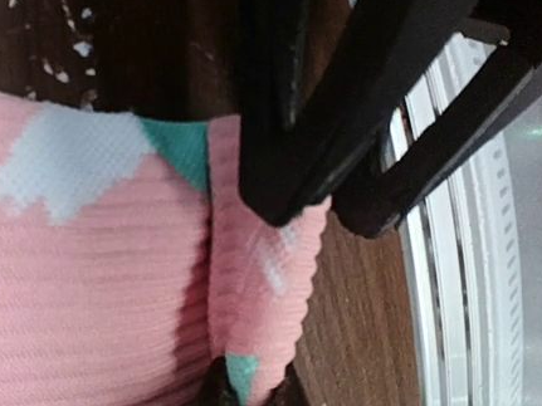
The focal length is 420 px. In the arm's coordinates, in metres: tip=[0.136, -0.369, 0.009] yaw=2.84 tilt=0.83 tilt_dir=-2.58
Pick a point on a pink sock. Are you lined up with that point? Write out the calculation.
Pink sock: at (24, 265)
Going straight down, the gripper lands at: (230, 368)
Error right in the picture ≈ -0.052 m
Error up in the picture ≈ 0.028 m
Picture right, in the arm's axes = (cos(yaw), sin(yaw)) = (cos(2.84), sin(2.84)) = (-0.955, 0.297)
Picture up, in the arm's axes = (-sin(yaw), cos(yaw)) = (-0.297, -0.955)
Move = error right × picture right + error up × picture up = -0.052 × (-0.955, 0.297) + 0.028 × (-0.297, -0.955) = (0.041, -0.042) m
Target = tip + move = (0.136, -0.369) + (0.041, -0.042) = (0.177, -0.411) m
Distance to move = √(0.041² + (-0.042)²) = 0.059 m
Lined up (within 0.02 m)? 0.059 ≥ 0.02, so no
